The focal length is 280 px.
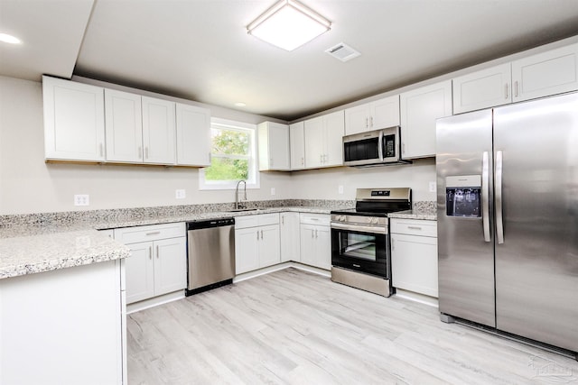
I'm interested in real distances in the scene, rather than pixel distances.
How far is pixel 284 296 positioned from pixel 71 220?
2313 mm

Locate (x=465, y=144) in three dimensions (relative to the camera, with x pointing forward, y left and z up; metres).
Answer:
(2.31, -1.44, 0.39)

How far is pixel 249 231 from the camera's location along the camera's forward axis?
12.2 ft

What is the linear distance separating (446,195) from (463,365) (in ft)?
4.14

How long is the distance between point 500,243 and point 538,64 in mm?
1491

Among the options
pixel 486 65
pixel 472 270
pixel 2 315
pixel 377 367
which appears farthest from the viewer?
pixel 486 65

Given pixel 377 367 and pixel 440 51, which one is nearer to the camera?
pixel 377 367

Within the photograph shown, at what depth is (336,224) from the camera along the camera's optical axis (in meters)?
3.49

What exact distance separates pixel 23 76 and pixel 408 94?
3756mm

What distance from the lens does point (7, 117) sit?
2559 mm

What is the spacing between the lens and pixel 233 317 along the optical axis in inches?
103

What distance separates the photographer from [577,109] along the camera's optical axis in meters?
1.85

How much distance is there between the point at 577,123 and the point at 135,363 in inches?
133

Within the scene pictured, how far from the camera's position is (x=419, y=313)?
2.65 meters

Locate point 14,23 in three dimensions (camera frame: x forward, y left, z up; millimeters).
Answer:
(1764, 1713, 1056)

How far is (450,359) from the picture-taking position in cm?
193

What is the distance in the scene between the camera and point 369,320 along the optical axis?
2.52 meters

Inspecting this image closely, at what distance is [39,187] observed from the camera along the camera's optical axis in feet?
8.82

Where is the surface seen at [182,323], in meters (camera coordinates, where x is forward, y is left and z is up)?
(2.54, 0.95, -1.18)

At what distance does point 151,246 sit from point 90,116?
1394 mm

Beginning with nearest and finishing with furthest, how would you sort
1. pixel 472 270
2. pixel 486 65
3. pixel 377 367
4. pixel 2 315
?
pixel 2 315
pixel 377 367
pixel 472 270
pixel 486 65

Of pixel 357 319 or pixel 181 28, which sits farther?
pixel 357 319

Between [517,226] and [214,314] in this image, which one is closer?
[517,226]
